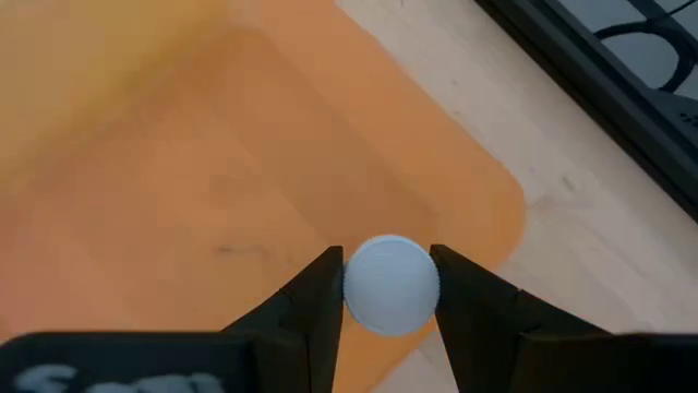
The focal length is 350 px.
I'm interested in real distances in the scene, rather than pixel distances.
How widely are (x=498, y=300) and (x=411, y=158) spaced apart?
12.7cm

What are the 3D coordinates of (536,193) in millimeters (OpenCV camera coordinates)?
(99, -3, 188)

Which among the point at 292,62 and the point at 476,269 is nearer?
the point at 476,269

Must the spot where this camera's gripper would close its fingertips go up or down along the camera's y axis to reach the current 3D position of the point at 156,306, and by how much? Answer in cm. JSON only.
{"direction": "down", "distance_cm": 3.5}

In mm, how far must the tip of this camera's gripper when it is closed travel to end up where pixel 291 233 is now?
84

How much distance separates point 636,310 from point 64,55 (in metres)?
0.334

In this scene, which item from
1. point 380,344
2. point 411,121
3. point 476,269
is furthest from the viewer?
point 411,121

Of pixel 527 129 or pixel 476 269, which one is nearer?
pixel 476 269

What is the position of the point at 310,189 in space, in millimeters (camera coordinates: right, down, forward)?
(-21, -5, 186)

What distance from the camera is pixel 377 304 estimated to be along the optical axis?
9.6cm

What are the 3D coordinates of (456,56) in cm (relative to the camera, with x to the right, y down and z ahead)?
(6.0, -8.1, 20.0)

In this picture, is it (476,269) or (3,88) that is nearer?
(476,269)

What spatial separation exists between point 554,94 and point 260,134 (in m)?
0.166

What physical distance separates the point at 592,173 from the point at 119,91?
0.254m

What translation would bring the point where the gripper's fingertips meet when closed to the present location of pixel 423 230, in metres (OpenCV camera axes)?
(0.027, -0.002, 0.075)

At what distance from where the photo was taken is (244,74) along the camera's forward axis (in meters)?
0.194

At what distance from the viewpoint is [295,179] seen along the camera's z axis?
0.186 m

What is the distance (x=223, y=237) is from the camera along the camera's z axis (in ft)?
0.592

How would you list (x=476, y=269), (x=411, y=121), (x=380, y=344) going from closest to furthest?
(x=476, y=269), (x=380, y=344), (x=411, y=121)

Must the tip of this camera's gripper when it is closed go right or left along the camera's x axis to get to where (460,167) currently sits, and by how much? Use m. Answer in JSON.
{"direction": "right", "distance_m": 0.048}

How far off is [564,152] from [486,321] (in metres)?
0.161

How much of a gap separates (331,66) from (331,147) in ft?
0.155

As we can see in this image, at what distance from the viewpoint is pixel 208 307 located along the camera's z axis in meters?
0.175

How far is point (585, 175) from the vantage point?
7.50 inches

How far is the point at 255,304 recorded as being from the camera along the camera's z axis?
0.577 ft

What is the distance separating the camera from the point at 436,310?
96mm

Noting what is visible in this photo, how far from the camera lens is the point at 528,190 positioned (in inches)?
7.42
